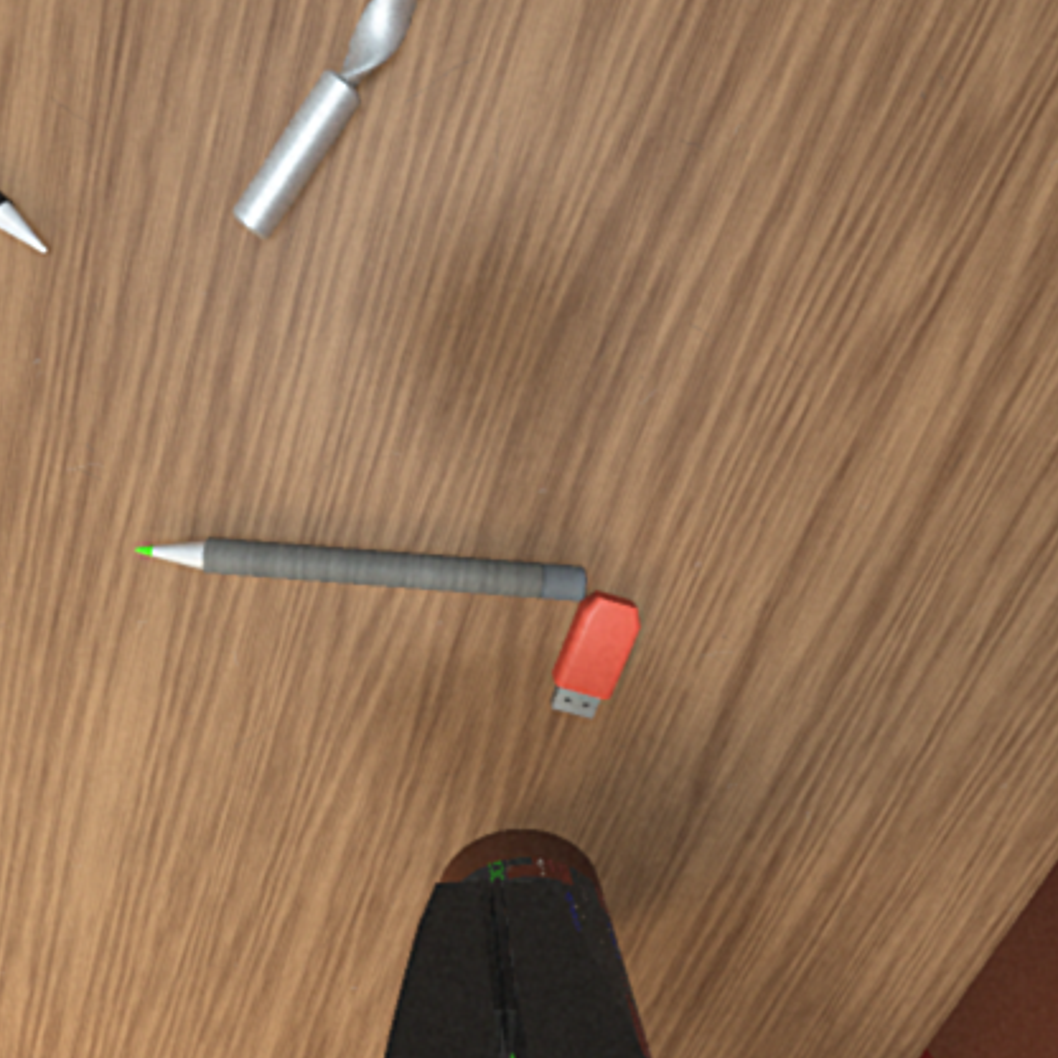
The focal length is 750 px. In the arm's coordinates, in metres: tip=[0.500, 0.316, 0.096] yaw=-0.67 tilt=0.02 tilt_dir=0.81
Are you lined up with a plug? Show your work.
Plug: pixel (593, 652)
Where the gripper would land: (458, 609)
Error right in the image ≈ 0.045 m
Error up in the image ≈ -0.012 m
Image right, in the arm's axes = (cos(yaw), sin(yaw)) = (cos(-0.67), sin(-0.67)) = (0.784, -0.621)
Image up, in the arm's axes = (-sin(yaw), cos(yaw)) = (0.621, 0.784)
Move = error right × image right + error up × image up = 0.045 × (0.784, -0.621) + (-0.012) × (0.621, 0.784) = (0.028, -0.037) m
Target = tip + move = (0.500, 0.316) + (0.028, -0.037) = (0.528, 0.279) m
Distance to move = √(0.028² + (-0.037)²) = 0.046 m
Lined up (within 0.02 m)? 0.046 ≥ 0.02, so no
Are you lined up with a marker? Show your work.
Marker: pixel (377, 568)
Where the gripper would land: (458, 609)
Error right in the image ≈ -0.026 m
Error up in the image ≈ 0.020 m
Image right, in the arm's axes = (cos(yaw), sin(yaw)) = (cos(-0.67), sin(-0.67)) = (0.784, -0.621)
Image up, in the arm's axes = (-sin(yaw), cos(yaw)) = (0.621, 0.784)
Move = error right × image right + error up × image up = -0.026 × (0.784, -0.621) + 0.020 × (0.621, 0.784) = (-0.008, 0.032) m
Target = tip + move = (0.500, 0.316) + (-0.008, 0.032) = (0.492, 0.348) m
Distance to move = √((-0.008)² + 0.032²) = 0.033 m
Lined up (within 0.02 m)? 0.033 ≥ 0.02, so no
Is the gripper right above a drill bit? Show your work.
Drill bit: pixel (362, 57)
Where the gripper would land: (458, 609)
Error right in the image ≈ -0.025 m
Error up in the image ≈ 0.163 m
Image right, in the arm's axes = (cos(yaw), sin(yaw)) = (cos(-0.67), sin(-0.67)) = (0.784, -0.621)
Image up, in the arm's axes = (-sin(yaw), cos(yaw)) = (0.621, 0.784)
Move = error right × image right + error up × image up = -0.025 × (0.784, -0.621) + 0.163 × (0.621, 0.784) = (0.082, 0.143) m
Target = tip + move = (0.500, 0.316) + (0.082, 0.143) = (0.582, 0.459) m
Distance to move = √(0.082² + 0.143²) = 0.165 m
Lined up (within 0.02 m)? 0.165 ≥ 0.02, so no
